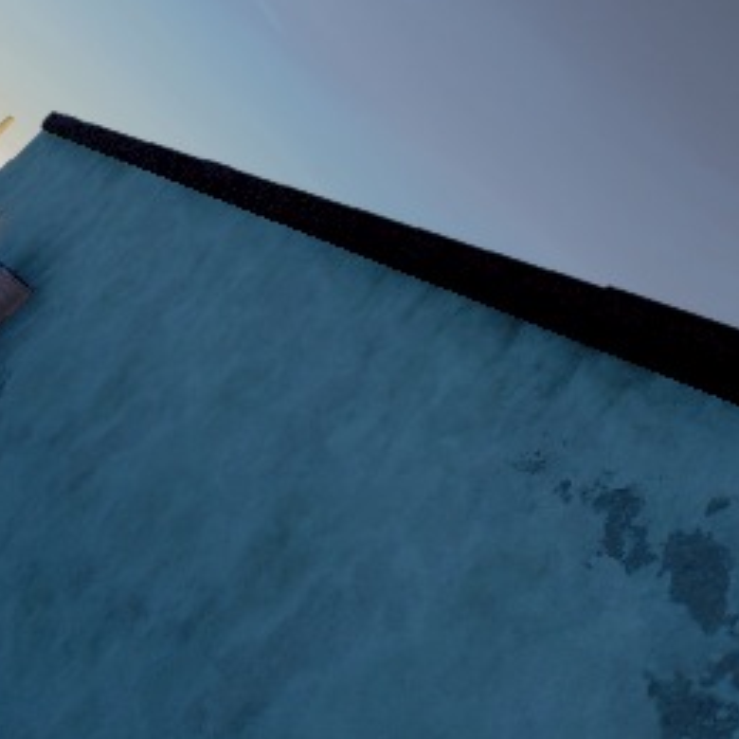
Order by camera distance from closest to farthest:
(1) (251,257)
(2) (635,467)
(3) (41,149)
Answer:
(2) (635,467) < (1) (251,257) < (3) (41,149)

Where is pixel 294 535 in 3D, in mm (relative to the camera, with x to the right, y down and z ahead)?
(-308, 751, 4495)

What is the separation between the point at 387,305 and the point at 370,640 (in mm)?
1953

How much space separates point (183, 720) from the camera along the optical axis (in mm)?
4242

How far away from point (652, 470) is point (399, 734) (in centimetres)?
130

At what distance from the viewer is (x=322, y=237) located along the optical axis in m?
6.00

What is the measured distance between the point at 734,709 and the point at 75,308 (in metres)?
6.39

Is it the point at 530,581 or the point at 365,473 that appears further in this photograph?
the point at 365,473

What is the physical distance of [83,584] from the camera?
535cm

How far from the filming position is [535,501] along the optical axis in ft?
12.0

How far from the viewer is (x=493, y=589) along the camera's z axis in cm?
356

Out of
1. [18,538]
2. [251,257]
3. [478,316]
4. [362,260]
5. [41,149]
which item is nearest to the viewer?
[478,316]

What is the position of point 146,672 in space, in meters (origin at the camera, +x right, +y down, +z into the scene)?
(-0.95, 1.33, 4.58)

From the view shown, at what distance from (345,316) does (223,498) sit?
3.84 feet

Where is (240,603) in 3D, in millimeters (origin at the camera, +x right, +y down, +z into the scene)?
(-534, 1031, 4452)

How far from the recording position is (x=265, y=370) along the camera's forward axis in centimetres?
553

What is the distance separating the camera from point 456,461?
13.4 feet

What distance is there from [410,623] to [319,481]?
41.9 inches

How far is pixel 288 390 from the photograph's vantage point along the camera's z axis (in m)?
5.26

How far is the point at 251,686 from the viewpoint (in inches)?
161

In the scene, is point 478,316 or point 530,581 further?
point 478,316

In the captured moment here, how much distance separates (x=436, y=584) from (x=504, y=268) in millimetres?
1611

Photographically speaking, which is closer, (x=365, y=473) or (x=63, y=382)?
(x=365, y=473)
